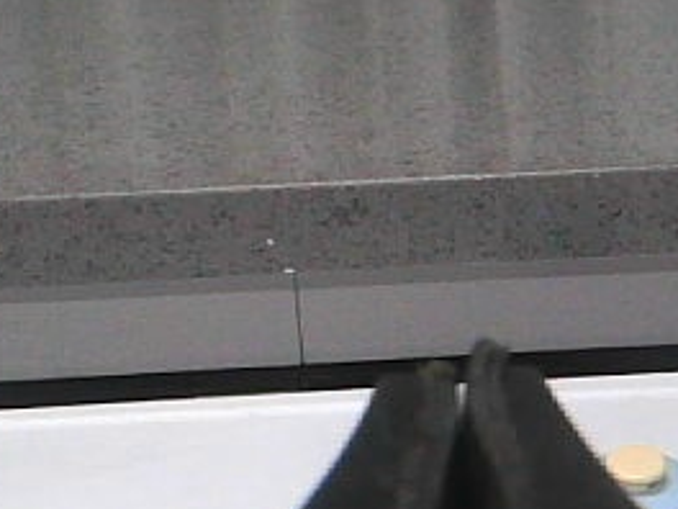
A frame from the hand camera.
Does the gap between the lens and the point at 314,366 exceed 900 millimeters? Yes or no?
No.
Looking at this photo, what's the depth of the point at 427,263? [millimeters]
528 millimeters.
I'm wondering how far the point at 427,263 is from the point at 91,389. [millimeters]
160 millimeters.
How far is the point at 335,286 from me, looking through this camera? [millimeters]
536 millimeters.
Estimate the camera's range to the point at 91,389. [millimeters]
570 millimeters.
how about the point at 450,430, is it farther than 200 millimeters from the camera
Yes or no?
No.
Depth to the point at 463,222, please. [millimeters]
517 millimeters.
